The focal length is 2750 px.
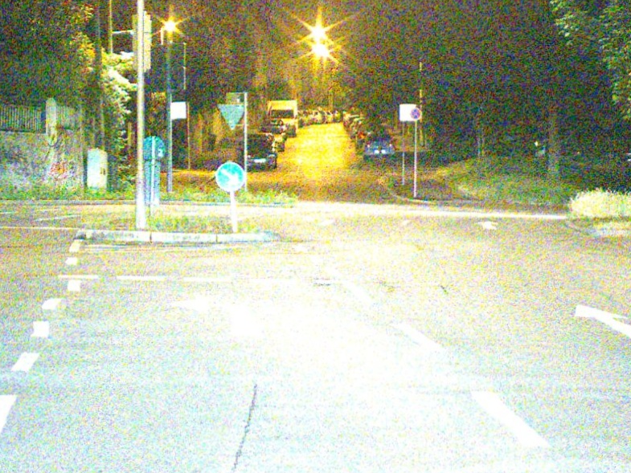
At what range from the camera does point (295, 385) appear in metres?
17.1

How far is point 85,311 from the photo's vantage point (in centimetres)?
2360

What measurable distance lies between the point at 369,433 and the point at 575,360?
195 inches

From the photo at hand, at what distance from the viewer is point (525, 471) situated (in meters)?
12.8

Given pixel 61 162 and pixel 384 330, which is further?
pixel 61 162

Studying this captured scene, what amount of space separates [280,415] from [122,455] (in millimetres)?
2187

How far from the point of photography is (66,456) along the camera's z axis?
43.8 ft

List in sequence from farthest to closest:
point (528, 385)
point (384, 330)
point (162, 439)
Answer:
point (384, 330)
point (528, 385)
point (162, 439)

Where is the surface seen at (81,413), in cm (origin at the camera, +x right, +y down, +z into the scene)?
(-130, 98, 1542)

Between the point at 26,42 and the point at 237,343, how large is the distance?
2249 inches

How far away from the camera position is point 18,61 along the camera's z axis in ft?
237

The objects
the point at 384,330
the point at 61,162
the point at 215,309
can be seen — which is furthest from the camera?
the point at 61,162

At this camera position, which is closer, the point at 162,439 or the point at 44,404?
the point at 162,439

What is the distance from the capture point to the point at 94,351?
19393 millimetres

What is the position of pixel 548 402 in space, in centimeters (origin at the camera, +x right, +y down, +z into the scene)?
(138, 98, 1637)

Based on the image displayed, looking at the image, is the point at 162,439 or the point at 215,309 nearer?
the point at 162,439

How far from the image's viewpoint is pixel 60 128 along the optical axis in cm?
7263

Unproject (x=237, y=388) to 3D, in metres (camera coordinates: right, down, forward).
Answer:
(-0.48, 0.93, 16.92)

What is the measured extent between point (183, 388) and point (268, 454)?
138 inches

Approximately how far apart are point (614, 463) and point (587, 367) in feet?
18.8

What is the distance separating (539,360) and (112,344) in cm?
320

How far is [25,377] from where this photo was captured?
679 inches

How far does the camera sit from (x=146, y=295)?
1022 inches
